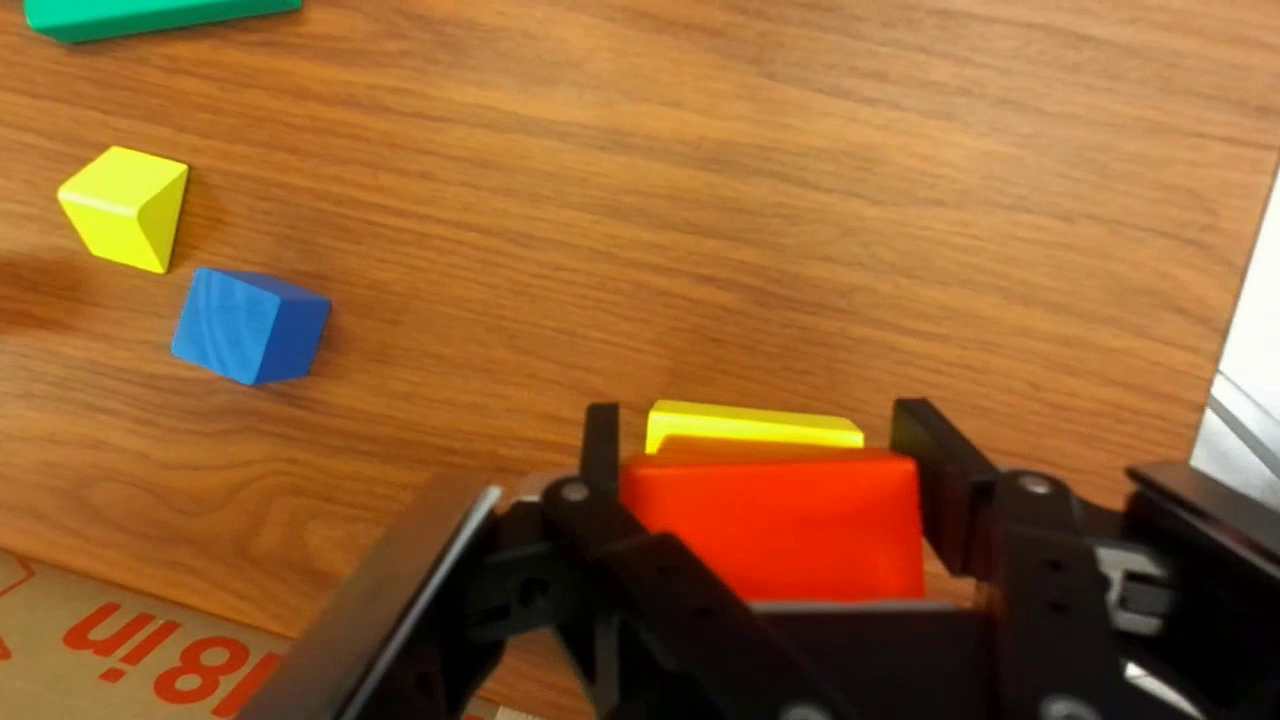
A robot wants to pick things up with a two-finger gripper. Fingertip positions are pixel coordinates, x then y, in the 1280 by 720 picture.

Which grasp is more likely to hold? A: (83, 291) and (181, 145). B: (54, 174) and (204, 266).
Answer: B

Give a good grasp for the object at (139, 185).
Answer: [[38, 191], [228, 248]]

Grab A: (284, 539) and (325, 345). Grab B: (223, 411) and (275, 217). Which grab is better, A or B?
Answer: B

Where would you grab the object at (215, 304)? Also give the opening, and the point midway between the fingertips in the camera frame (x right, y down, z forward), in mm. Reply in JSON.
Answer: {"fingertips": [[250, 430], [287, 214]], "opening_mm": 74, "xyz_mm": [-125, -12, 247]}

